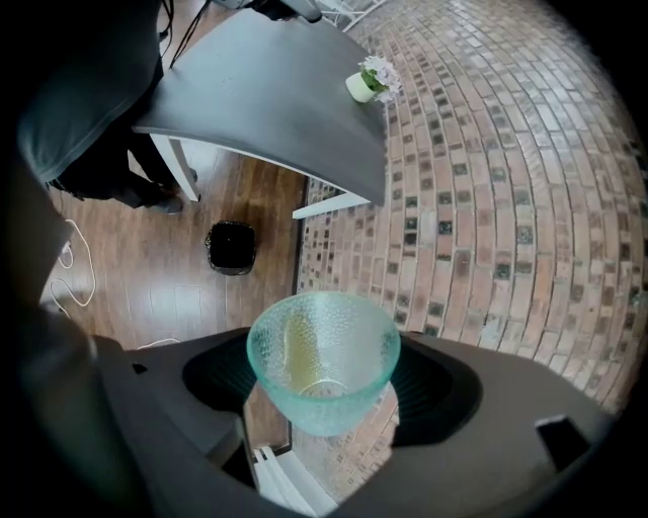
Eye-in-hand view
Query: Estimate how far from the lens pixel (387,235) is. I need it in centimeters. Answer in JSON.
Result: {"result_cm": 56.5}
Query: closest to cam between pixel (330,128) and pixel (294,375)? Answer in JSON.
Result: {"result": "pixel (294,375)"}
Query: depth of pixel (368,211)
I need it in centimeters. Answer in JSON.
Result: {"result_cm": 64.4}
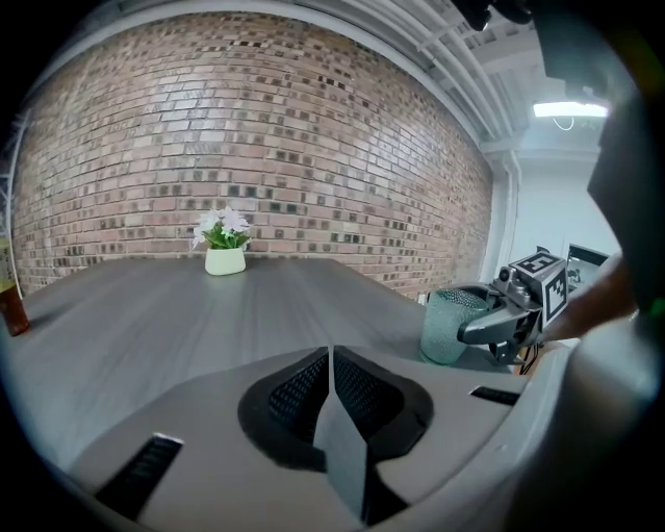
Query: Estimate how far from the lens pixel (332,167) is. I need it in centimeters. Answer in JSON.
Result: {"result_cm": 70.3}
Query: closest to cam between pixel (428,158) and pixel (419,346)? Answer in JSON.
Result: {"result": "pixel (419,346)"}
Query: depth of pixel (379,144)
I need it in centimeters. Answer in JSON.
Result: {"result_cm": 77.0}
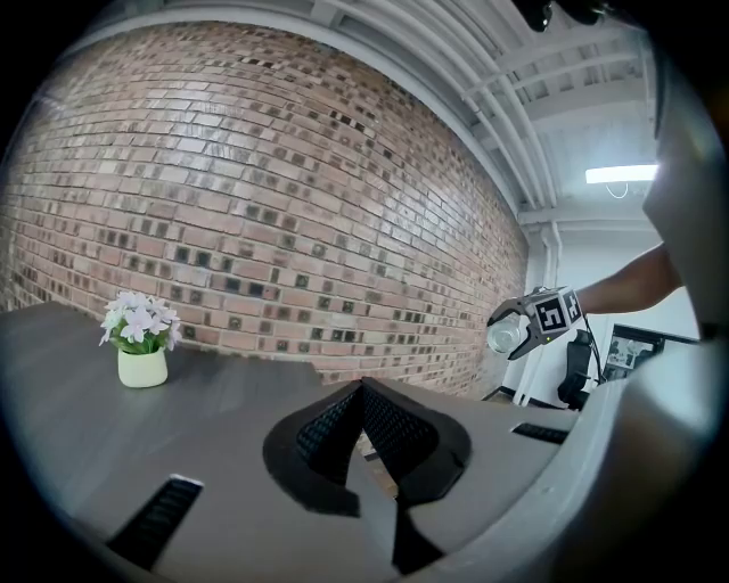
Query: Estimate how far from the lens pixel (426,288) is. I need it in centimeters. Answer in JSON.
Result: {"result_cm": 85.9}
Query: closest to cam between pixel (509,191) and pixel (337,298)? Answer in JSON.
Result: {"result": "pixel (337,298)"}
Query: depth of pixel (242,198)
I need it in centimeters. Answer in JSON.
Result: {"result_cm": 43.4}
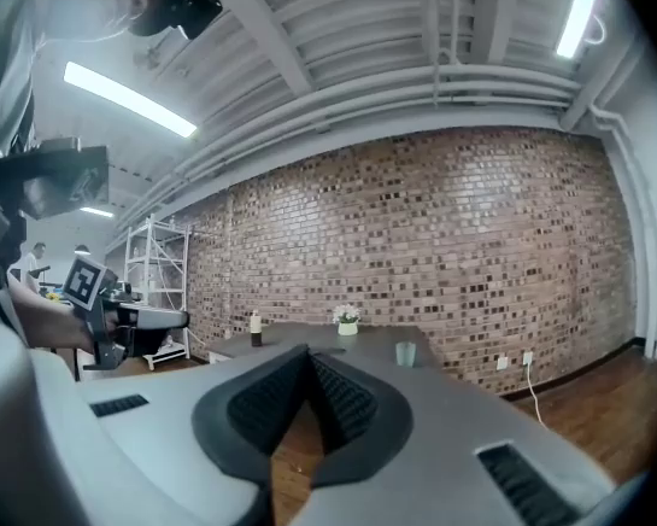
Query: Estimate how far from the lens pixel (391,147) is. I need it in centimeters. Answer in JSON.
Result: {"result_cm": 140.2}
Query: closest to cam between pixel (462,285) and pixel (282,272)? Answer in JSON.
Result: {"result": "pixel (462,285)"}
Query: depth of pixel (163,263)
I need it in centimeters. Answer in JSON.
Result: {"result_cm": 199.0}
